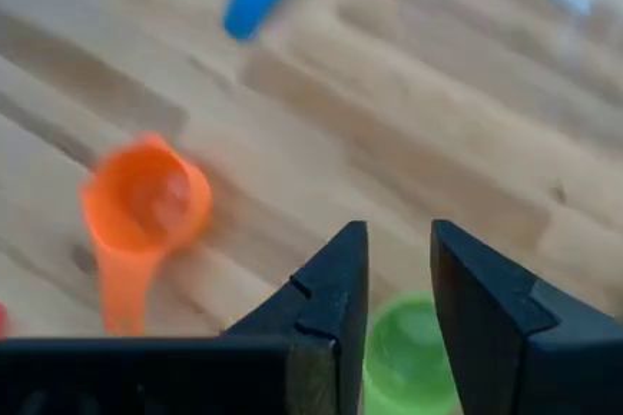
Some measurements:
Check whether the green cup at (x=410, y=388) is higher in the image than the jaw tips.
Nope.
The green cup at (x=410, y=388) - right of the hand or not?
Yep.
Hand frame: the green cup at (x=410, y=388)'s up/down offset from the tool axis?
Just 9.0 in down.
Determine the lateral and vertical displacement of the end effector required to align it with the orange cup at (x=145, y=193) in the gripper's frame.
The gripper should go 7.2 in to the left and 3.9 in down.
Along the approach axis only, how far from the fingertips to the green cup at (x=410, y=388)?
The green cup at (x=410, y=388): 6.7 in.
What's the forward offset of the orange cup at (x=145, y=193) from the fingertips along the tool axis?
Roughly 9.6 in ahead of the tips.
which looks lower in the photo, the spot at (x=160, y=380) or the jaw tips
The spot at (x=160, y=380) is lower in the photo.
